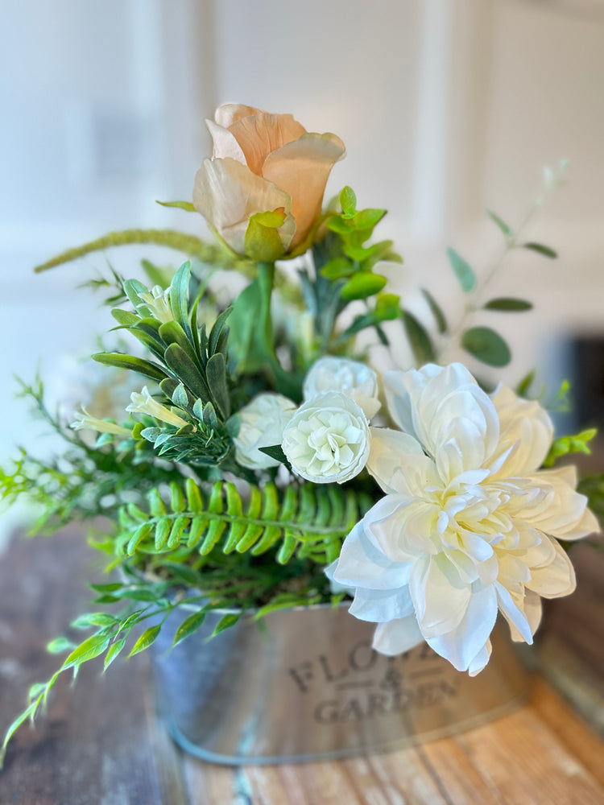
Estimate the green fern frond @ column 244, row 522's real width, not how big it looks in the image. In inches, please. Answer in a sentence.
To grasp the green fern frond @ column 244, row 522, the gripper must open about 1.4 inches.
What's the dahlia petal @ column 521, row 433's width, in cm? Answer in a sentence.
In reality, the dahlia petal @ column 521, row 433 is 2.7 centimeters wide.
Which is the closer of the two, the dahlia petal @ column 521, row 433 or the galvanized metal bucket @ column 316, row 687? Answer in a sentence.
Of the dahlia petal @ column 521, row 433 and the galvanized metal bucket @ column 316, row 687, the one in front from the camera's view is the dahlia petal.
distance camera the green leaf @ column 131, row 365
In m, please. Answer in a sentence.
From the lens, the green leaf @ column 131, row 365 is about 0.385 meters away.
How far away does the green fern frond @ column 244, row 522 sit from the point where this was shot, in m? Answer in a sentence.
The green fern frond @ column 244, row 522 sits 0.412 meters from the camera.
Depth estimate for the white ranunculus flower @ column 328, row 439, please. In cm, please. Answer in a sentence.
The camera is separated from the white ranunculus flower @ column 328, row 439 by 37.4 centimeters.
